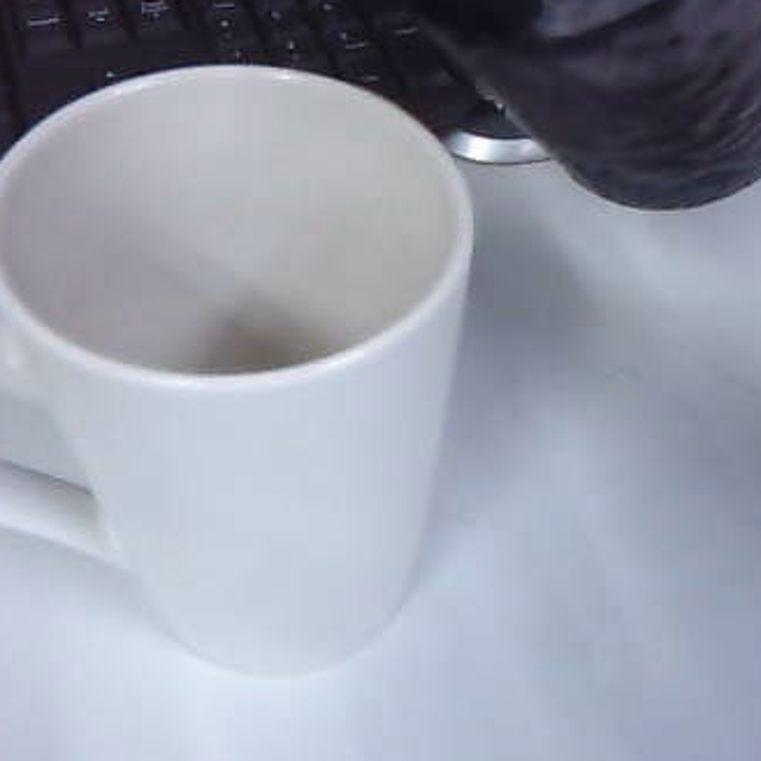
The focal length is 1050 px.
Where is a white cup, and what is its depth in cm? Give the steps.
Position in the image: (221, 251)
Opposite edges: (86, 550), (336, 82)
Size in the image = √((336 − 86)² + (550 − 82)²) = 531 px
Physical size ≈ 12.1 cm
Distance from the camera = focal length × physical size ÷ size in the image = 1050 × 12.1 ÷ 531 = 23.9 cm
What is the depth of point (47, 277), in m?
0.197
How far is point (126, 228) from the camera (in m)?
0.218
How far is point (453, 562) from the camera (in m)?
0.285
